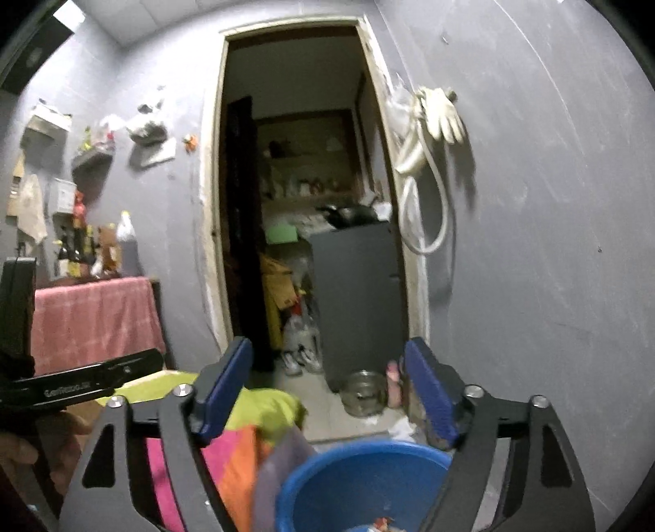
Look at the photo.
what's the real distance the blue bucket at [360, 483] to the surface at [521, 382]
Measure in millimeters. 436 millimeters
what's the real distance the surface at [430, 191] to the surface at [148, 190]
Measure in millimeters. 1062 millimeters
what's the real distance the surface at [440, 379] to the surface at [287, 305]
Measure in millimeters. 1726 millimeters
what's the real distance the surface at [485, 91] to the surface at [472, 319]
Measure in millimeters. 655 millimeters
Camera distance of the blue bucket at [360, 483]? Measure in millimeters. 343 millimeters
